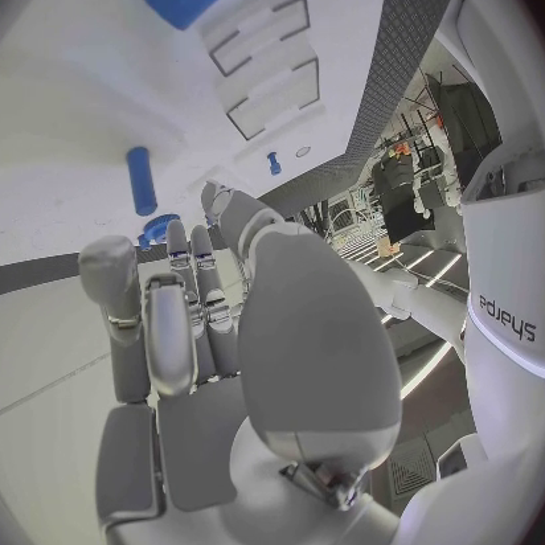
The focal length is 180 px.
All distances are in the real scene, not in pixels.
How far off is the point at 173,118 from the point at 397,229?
10.599 feet

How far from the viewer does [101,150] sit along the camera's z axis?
7.8cm

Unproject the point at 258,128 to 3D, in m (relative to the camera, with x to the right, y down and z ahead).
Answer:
(-0.010, -0.102, 0.139)

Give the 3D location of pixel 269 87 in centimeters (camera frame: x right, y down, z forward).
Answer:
(0.1, -10.3, 9.9)

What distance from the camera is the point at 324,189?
53.1 cm

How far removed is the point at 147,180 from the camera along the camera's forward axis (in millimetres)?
100

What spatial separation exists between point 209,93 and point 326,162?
271 millimetres

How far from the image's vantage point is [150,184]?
101 mm

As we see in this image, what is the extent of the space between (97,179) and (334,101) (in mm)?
237

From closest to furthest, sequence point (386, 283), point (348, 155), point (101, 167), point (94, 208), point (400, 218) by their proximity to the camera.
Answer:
point (101, 167) → point (94, 208) → point (348, 155) → point (386, 283) → point (400, 218)

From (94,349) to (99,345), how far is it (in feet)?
0.12

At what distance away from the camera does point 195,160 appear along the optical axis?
157 mm

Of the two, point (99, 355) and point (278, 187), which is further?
point (99, 355)

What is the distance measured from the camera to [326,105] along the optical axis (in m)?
0.15

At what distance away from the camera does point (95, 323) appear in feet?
2.21

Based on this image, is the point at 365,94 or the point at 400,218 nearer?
the point at 365,94

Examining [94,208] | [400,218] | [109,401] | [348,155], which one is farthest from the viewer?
[400,218]

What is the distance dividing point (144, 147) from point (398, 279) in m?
0.58

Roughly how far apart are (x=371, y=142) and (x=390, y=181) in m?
1.69

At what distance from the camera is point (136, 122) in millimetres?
82

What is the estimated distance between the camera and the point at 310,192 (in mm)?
495

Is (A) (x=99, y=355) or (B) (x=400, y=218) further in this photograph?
(B) (x=400, y=218)

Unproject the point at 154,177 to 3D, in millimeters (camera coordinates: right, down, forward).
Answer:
(-118, -78, 145)
